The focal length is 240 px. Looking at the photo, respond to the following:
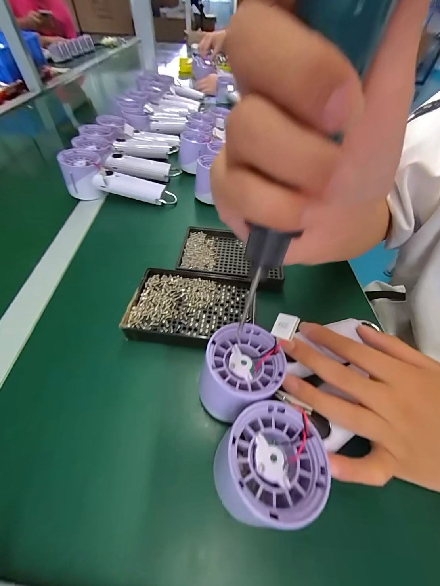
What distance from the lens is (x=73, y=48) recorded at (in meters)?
1.321

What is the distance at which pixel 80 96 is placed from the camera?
169.7cm

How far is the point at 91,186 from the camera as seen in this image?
0.416 m

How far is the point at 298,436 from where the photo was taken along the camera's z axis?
6.41 inches

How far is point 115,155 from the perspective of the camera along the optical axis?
457 millimetres

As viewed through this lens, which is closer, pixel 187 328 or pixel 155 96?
pixel 187 328

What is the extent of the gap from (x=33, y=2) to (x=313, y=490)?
269.9 centimetres

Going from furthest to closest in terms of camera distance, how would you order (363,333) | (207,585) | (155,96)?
(155,96) > (363,333) > (207,585)

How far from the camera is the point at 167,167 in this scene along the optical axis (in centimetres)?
47.0

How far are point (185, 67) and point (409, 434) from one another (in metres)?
1.702

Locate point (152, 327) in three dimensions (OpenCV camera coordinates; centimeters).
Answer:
(-7.2, 3.7, 25.5)

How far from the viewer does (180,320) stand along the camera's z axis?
0.859ft

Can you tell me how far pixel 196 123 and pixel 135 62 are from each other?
1906mm

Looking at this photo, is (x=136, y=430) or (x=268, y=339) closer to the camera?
(x=268, y=339)

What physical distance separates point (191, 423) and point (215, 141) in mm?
514

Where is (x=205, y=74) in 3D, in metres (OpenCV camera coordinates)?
(-0.061, -0.916, 1.000)

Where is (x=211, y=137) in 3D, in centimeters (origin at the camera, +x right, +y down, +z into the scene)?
(-1.7, -31.5, 48.6)

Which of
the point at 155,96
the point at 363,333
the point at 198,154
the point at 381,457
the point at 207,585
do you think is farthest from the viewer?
the point at 155,96

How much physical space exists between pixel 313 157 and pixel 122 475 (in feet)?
1.097

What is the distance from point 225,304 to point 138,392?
207 mm

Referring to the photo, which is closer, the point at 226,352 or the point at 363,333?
the point at 226,352

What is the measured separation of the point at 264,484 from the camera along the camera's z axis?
5.70 inches

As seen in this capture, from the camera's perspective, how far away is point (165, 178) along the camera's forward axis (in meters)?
0.473
